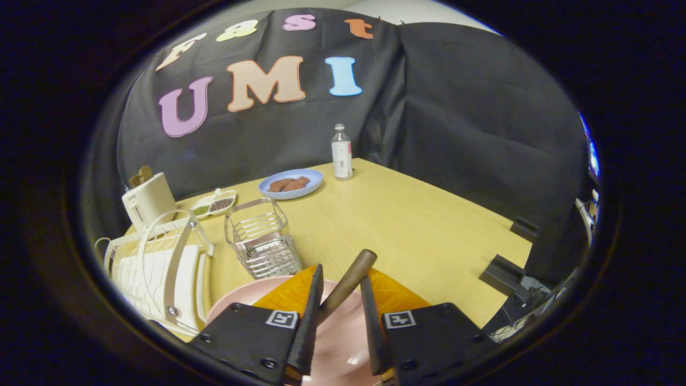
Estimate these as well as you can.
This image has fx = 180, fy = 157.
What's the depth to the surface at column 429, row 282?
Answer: ~18.4 centimeters.
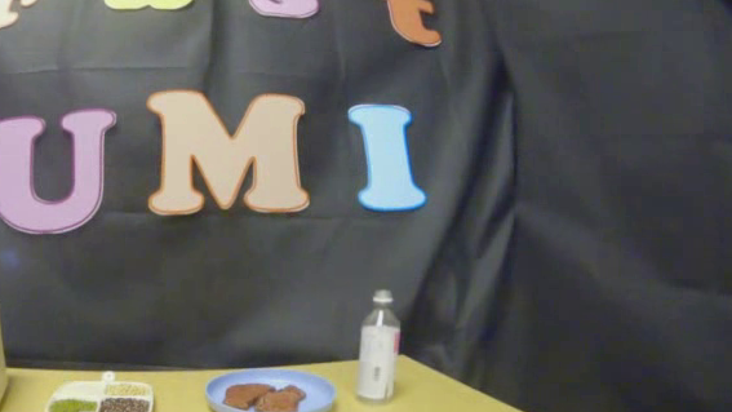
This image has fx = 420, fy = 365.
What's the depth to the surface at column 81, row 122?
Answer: ~75.1 centimeters.
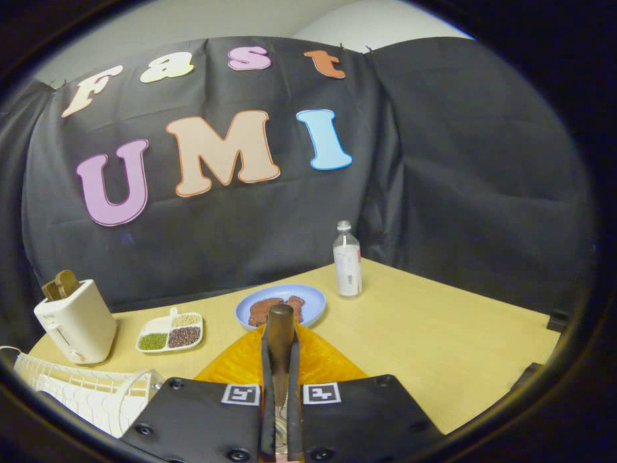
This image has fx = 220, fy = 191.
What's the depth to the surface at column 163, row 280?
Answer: ~59.8 centimeters.
